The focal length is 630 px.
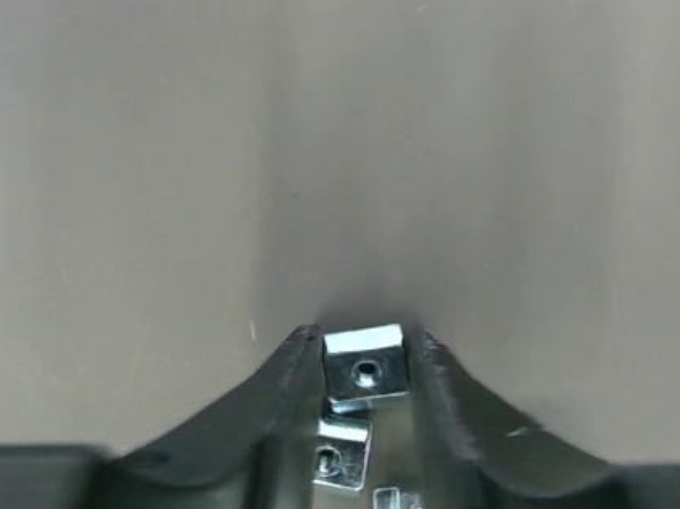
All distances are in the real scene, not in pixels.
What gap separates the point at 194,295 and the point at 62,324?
0.110 feet

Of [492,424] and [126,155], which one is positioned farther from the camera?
[126,155]

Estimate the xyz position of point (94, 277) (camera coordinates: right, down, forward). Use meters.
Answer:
(-0.059, 0.006, 0.154)

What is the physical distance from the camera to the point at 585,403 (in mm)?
149

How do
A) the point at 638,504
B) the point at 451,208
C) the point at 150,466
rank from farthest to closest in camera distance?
the point at 451,208
the point at 150,466
the point at 638,504

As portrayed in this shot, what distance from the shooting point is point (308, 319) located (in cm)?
15.2

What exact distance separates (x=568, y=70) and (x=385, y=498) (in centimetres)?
11.1

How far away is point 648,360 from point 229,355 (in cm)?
10.1

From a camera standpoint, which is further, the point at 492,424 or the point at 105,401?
the point at 105,401

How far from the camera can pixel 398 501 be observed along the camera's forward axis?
15.1 cm

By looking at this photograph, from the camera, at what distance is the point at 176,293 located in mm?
153

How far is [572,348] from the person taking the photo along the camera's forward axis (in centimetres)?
14.9

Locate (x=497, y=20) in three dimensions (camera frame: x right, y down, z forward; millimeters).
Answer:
(37, -54, 145)

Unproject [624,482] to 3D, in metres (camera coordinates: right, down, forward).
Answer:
(0.015, 0.012, 0.032)

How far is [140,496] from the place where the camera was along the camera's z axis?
0.139ft

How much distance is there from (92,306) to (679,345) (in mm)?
142

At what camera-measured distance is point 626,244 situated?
14.6 cm

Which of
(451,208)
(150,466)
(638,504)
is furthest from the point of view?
(451,208)

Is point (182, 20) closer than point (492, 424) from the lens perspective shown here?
No

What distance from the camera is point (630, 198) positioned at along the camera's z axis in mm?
146

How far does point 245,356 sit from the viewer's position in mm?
153

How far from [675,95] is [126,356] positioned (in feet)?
0.475

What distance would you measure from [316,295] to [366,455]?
0.129ft
